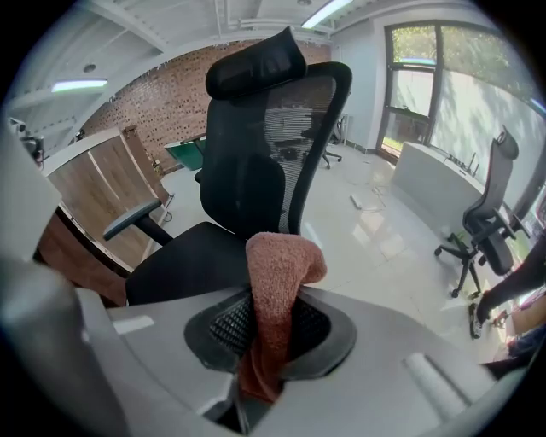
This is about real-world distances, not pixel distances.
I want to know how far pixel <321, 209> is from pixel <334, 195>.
around 28.6 cm
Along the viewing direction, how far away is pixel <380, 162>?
around 187.2 cm
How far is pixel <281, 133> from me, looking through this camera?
around 28.3 cm
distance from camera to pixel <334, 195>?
around 126.5 cm
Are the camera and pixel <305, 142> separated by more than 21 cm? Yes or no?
yes
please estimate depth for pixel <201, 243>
around 45.1 cm
